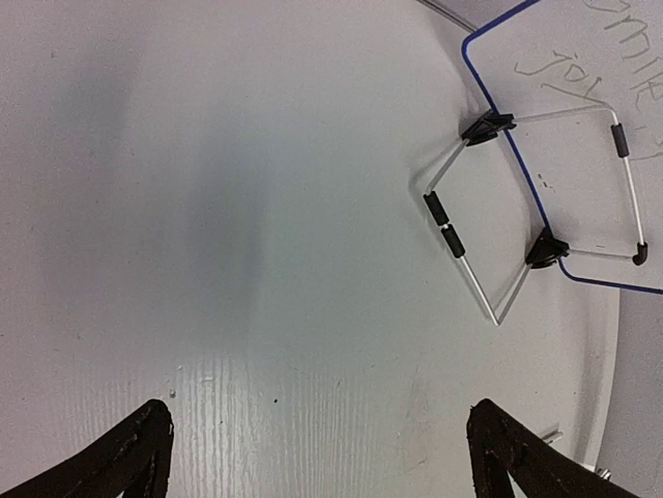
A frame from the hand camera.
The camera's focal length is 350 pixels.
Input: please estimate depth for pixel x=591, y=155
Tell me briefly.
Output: I'd say 0.264 m.
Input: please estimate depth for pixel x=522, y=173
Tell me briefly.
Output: I'd say 0.358 m.
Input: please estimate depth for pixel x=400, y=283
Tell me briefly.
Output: I'd say 0.258 m.
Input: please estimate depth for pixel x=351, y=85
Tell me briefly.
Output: I'd say 0.255 m.
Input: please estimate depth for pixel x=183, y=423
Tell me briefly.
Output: I'd say 0.178 m.
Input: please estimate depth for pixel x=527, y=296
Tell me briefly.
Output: I'd say 0.342 m.
